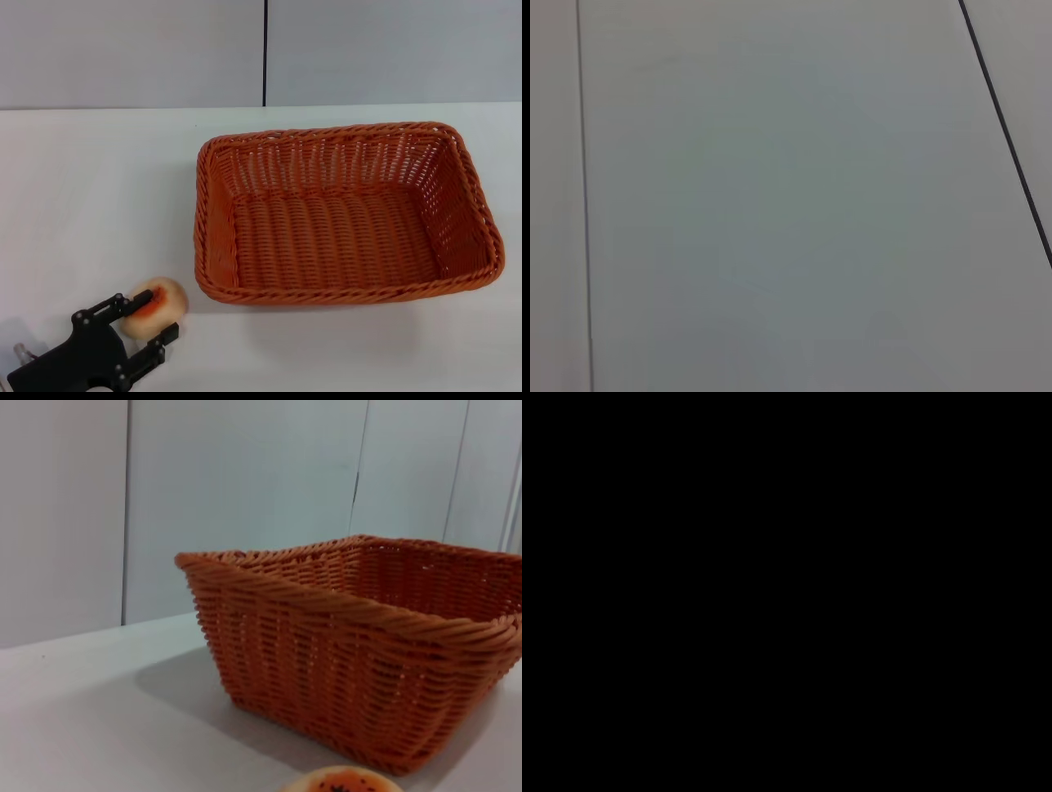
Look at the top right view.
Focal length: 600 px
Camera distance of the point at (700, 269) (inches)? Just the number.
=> 17.0
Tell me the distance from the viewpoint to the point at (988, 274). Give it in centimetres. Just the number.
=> 41.8
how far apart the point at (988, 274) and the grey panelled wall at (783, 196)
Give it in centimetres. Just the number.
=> 15.6
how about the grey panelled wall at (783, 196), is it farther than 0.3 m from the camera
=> Yes
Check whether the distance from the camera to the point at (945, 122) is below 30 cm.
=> No
